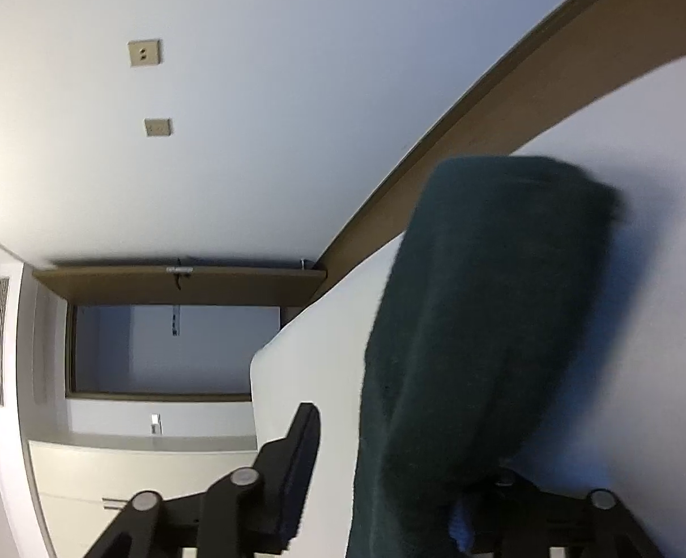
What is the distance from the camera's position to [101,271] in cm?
185.4

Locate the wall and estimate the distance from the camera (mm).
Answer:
(258, 70), 980 mm

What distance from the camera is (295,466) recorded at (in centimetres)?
8.1

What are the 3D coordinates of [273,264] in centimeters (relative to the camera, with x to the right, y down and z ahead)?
(-47.1, -10.3, 233.4)

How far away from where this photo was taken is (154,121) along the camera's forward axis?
107.3 centimetres

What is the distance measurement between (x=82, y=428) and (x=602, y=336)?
316.3cm

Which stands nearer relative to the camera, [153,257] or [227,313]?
[153,257]

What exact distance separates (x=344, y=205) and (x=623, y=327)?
5.768ft

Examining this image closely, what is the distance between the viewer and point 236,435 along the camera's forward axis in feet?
7.795

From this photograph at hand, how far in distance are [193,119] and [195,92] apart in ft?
0.432

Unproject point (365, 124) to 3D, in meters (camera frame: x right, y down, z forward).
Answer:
(0.076, -0.605, 1.257)

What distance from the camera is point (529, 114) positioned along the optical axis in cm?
89.9

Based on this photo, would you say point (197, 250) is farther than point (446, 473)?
Yes

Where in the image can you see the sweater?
[485,325]

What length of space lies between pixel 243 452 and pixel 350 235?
1.667 metres

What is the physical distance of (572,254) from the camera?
0.068 m

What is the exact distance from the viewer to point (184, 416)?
7.713ft

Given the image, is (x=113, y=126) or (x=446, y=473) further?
(x=113, y=126)

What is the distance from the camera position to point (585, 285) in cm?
6.9
